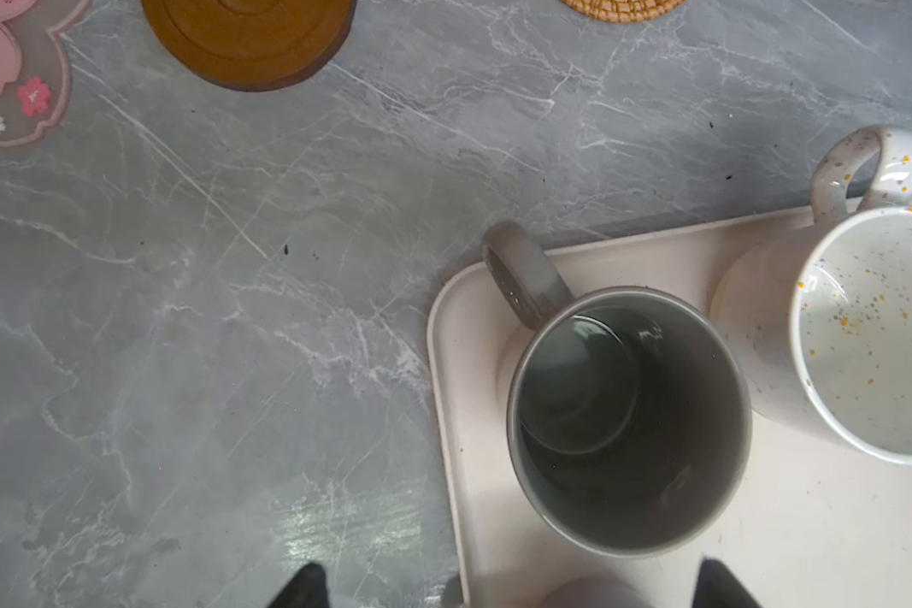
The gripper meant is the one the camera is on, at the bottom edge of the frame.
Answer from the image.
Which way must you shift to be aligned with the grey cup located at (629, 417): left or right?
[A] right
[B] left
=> A
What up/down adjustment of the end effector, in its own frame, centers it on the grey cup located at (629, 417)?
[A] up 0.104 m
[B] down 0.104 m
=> B
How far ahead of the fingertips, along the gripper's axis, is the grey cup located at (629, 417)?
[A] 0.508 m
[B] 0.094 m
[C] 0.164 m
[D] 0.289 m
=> C
